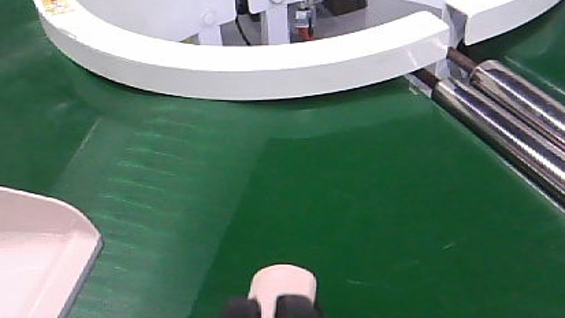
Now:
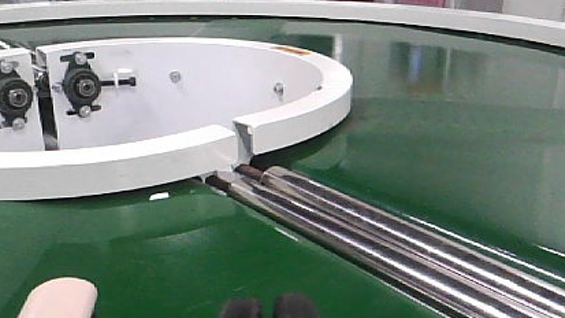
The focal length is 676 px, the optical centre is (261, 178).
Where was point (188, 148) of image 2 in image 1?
[394, 47]
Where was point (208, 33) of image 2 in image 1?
out of view
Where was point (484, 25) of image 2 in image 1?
out of view
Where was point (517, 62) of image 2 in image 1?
out of view
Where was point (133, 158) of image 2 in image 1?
[336, 60]
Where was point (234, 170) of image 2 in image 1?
[442, 60]
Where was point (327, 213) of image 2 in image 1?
[549, 137]
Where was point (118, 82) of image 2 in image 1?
out of view
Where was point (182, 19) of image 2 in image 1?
out of view
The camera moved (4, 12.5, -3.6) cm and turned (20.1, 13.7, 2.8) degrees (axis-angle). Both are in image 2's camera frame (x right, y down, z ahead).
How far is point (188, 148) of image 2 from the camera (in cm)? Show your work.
Same point in image 1: (394, 47)
Lens distortion: small
With the camera's turn undone = (394, 47) rotated by (-20.1, -13.7, -2.8) degrees = (228, 286)
Parallax in y = 286 - 148 = 138 px
Pixels from centre = 286 - 178 = 108 px
Depth = (focal length · move down - pixels from centre · move ahead) / parallax = (676 · 12.5 - 108 · (-3.6)) / 138 = (8450 - (-388.8)) / 138 = 8838.8 / 138 = 64.0 cm
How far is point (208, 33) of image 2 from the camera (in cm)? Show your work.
Same point in image 1: out of view, so can't triangulate
Depth ≈ 145.8 cm
